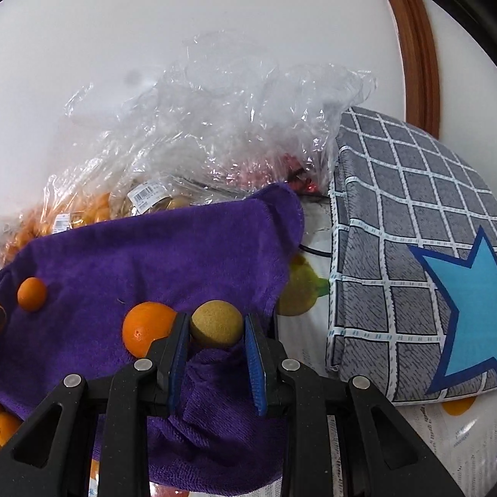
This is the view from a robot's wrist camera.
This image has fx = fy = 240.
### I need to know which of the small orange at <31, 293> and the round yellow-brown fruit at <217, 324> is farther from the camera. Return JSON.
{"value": "small orange"}

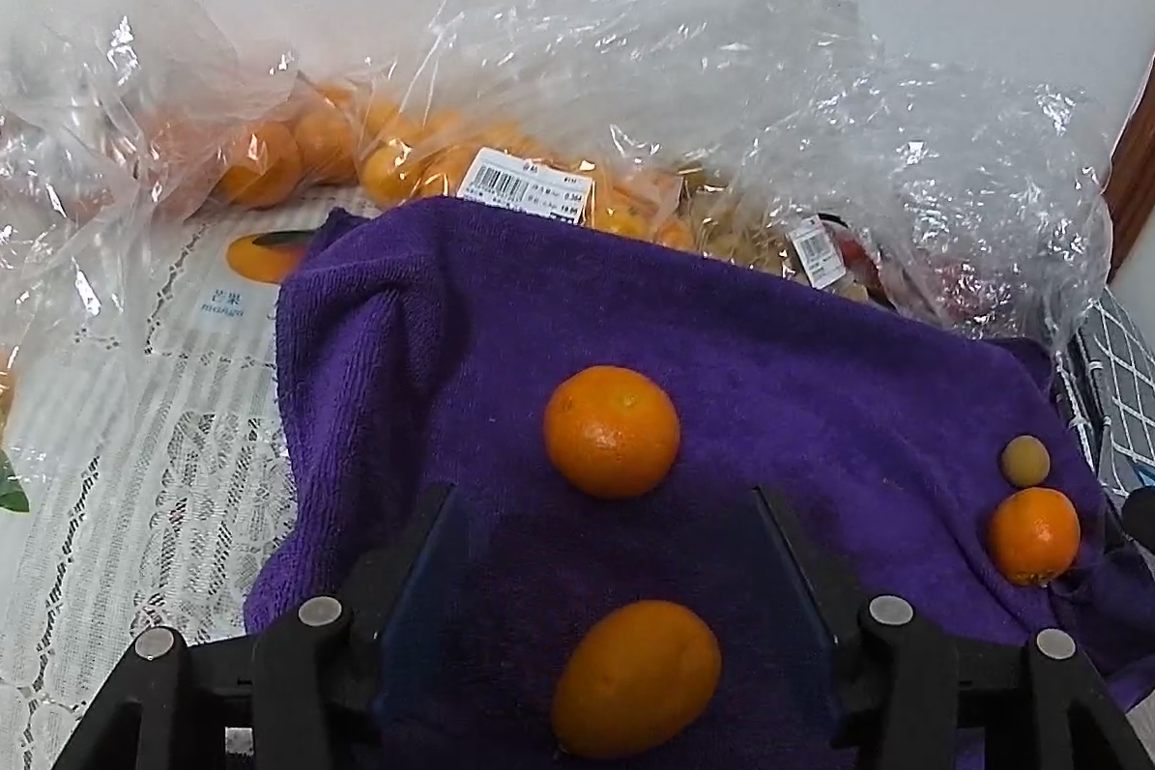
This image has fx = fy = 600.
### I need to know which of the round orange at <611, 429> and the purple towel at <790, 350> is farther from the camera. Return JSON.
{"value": "purple towel"}

